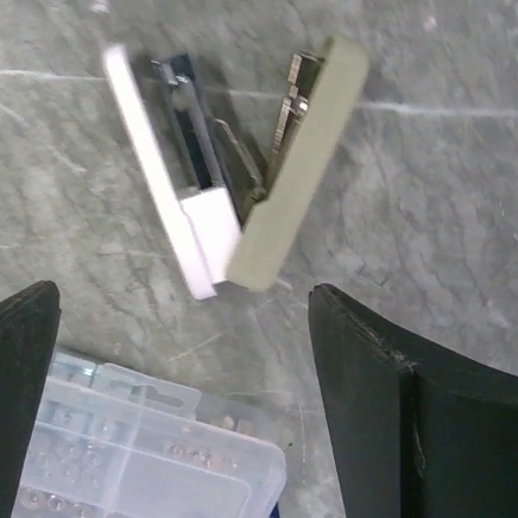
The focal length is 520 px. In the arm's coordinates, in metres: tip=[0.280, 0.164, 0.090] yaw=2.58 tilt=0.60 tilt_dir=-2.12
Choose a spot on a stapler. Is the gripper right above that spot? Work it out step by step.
Stapler: pixel (229, 221)
Spot straight below the gripper: (190, 241)
Gap right in the picture ≈ 0.016 m
Gap up in the picture ≈ 0.007 m
Picture right, in the arm's axes = (cos(yaw), sin(yaw)) = (cos(2.58), sin(2.58)) = (-0.846, 0.533)
Picture up, in the arm's axes = (-sin(yaw), cos(yaw)) = (-0.533, -0.846)
Move = gap right · picture right + gap up · picture up = 0.016 · (-0.846, 0.533) + 0.007 · (-0.533, -0.846) = (-0.017, 0.003) m
Goal = tip + move = (0.280, 0.164) + (-0.017, 0.003) = (0.263, 0.167) m
Distance to move = √((-0.017)² + 0.003²) = 0.017 m
Lined up (within 0.02 m)? 0.017 < 0.02, so yes
